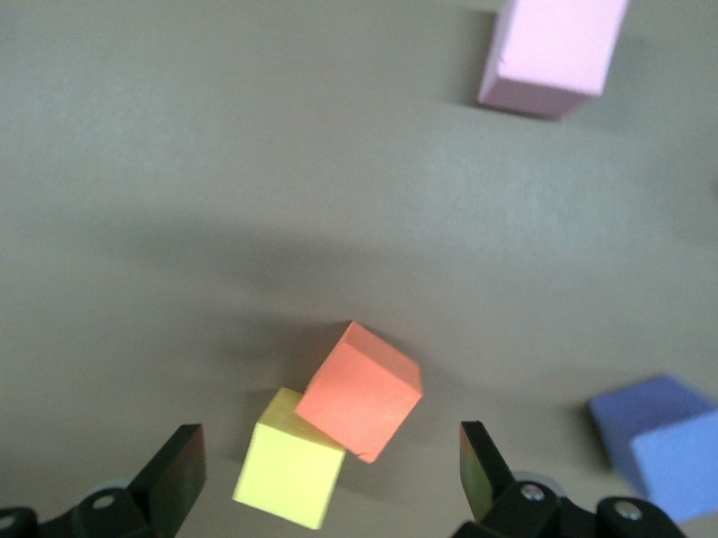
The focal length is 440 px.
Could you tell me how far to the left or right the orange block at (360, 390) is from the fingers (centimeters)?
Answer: 1.1 cm right
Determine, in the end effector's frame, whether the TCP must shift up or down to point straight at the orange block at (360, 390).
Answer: down
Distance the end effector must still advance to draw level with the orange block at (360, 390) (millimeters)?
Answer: 109 mm
